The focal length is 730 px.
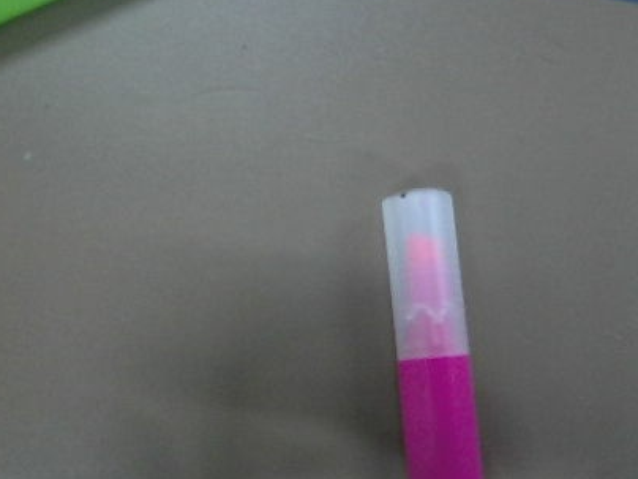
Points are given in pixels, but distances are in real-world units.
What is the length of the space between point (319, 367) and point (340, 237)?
3.0cm

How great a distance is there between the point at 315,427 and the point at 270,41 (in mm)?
90

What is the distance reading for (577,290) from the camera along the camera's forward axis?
6.55 inches

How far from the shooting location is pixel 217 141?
17.1cm

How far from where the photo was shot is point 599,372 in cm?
16.3

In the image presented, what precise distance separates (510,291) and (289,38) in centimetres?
7.9

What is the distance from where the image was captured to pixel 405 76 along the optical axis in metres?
0.175

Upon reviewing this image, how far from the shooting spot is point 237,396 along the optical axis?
0.526ft

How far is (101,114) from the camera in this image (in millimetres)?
171

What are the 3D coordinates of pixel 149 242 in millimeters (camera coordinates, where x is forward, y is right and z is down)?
(166, -38, 1)

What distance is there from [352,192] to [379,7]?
0.046 m

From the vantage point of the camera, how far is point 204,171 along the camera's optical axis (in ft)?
0.556

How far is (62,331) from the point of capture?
0.162 m

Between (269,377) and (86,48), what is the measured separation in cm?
8.7

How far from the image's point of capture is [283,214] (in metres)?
0.168

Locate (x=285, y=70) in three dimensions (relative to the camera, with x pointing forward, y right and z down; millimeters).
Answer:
(174, -8, -40)

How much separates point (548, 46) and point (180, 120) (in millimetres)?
90

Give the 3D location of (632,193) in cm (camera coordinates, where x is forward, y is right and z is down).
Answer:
(17.1, 7.4, -1.1)
